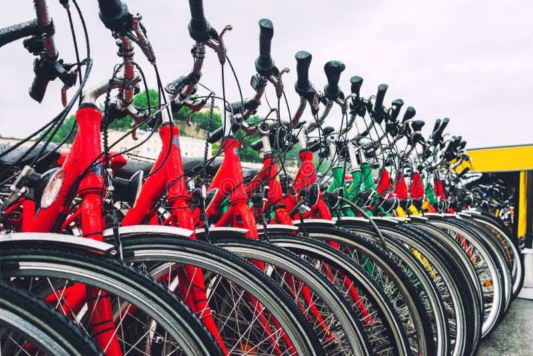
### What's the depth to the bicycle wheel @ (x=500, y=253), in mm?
Approximately 2760 mm.

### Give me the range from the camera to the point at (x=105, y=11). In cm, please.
I'd say 124.3 cm.

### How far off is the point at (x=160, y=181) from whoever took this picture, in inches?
I'd say 65.0 in.

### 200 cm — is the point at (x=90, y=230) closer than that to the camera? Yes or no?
Yes

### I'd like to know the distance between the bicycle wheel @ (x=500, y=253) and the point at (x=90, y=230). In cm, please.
223.0 cm

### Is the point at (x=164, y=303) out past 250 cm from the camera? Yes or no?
No

